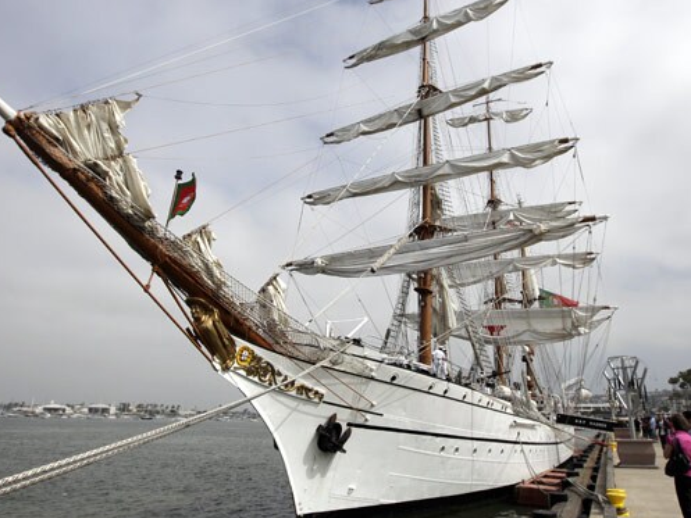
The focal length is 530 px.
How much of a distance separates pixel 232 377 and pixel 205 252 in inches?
98.0

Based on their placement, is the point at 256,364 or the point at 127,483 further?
the point at 127,483

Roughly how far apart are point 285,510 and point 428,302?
7707 millimetres

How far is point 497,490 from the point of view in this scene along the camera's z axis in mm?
16538

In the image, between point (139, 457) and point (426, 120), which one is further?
point (139, 457)

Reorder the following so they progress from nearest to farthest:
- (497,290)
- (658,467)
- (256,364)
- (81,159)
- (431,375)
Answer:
(81,159)
(256,364)
(431,375)
(658,467)
(497,290)

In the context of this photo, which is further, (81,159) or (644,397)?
(644,397)

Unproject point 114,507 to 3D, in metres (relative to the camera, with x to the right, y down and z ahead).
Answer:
(-7.04, 7.60, 16.67)

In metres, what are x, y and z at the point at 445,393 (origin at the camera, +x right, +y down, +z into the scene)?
(2.51, 3.36, 13.29)

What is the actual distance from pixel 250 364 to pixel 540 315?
884 inches

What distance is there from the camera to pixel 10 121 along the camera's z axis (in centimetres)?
860

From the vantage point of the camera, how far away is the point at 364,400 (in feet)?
38.3

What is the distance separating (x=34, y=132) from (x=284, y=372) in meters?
6.23

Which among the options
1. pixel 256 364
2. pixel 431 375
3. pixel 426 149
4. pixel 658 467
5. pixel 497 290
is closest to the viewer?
pixel 256 364

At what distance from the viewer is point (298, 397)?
1103 centimetres

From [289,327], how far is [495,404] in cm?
810

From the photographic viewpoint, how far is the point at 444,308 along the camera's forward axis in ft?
68.7

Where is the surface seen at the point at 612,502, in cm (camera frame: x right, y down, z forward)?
(398, 362, 792)

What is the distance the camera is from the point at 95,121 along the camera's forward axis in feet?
29.8

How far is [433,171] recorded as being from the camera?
17.8 metres

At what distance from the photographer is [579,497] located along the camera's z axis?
28.0 feet

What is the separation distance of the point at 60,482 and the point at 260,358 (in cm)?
1765

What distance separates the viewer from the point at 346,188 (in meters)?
18.2
